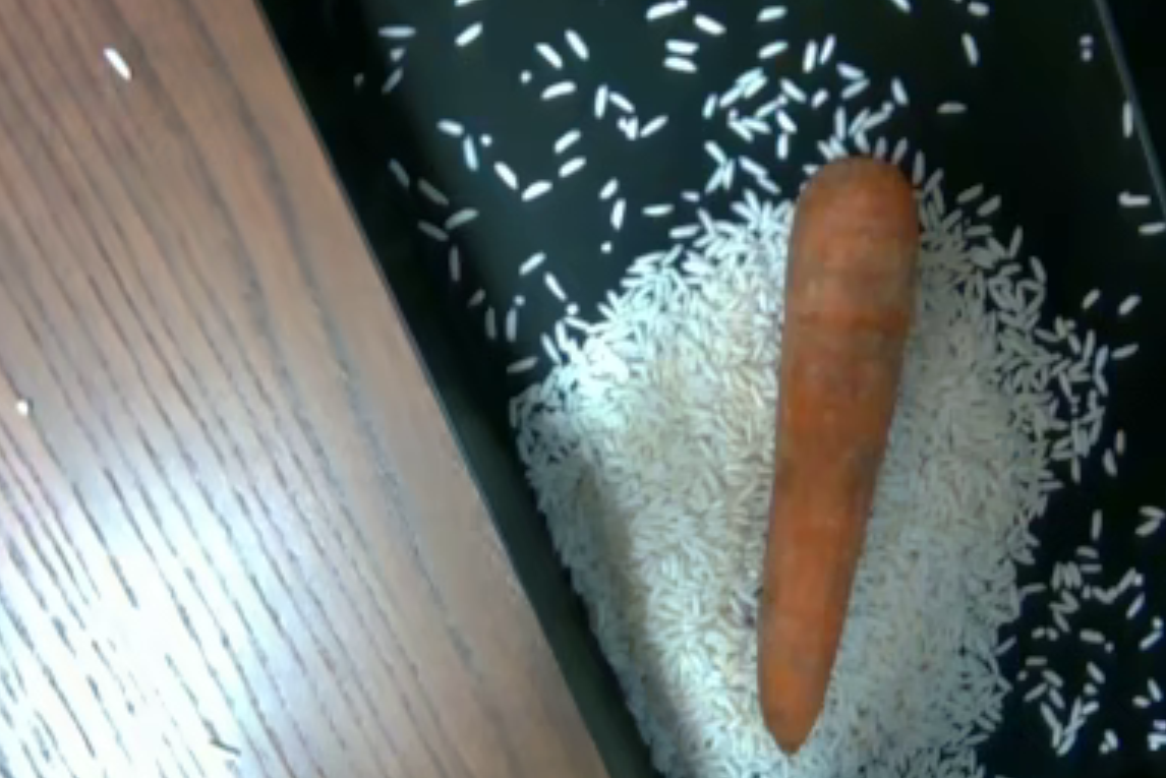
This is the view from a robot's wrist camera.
- If air were blown at the carrot from the outside inward toward the photo's middle, which way would the carrot be pushed, left or right?
= left
- If this photo were flipped top-to-bottom, on which side of centre would the carrot be: right or left?
= right
